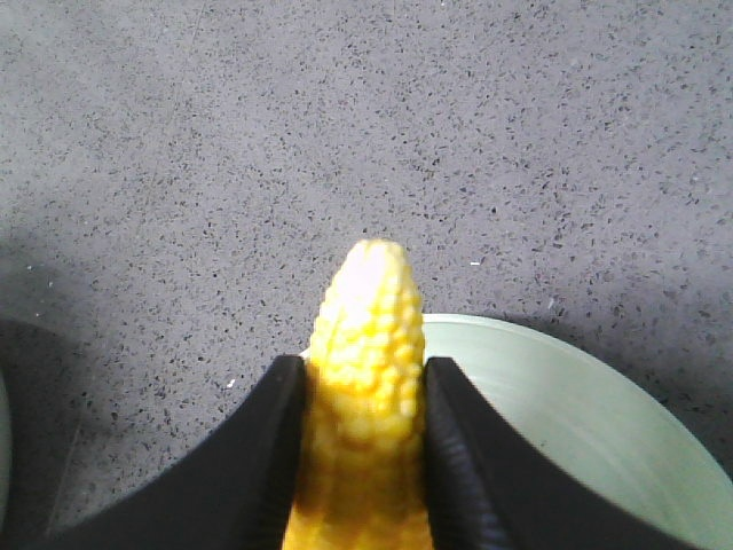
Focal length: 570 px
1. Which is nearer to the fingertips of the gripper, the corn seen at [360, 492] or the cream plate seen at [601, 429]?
the corn
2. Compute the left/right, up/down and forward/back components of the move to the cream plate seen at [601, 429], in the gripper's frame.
right 7.6 cm, then down 4.6 cm, then forward 5.0 cm
